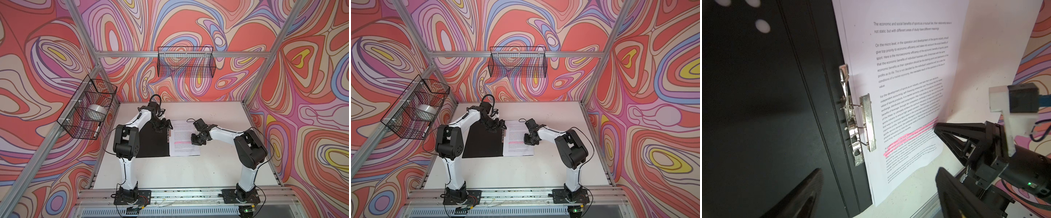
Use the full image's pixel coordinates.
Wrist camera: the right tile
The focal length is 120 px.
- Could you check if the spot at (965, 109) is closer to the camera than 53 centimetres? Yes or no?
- Yes
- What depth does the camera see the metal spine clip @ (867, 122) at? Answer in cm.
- I'd estimate 16.0 centimetres.
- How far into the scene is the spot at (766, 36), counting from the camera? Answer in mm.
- Roughly 94 millimetres.
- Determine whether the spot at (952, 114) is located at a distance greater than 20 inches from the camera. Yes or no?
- No
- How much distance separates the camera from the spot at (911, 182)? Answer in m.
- That's 0.294 metres.
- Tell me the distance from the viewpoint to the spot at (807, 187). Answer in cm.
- Somewhere near 7.5 centimetres.
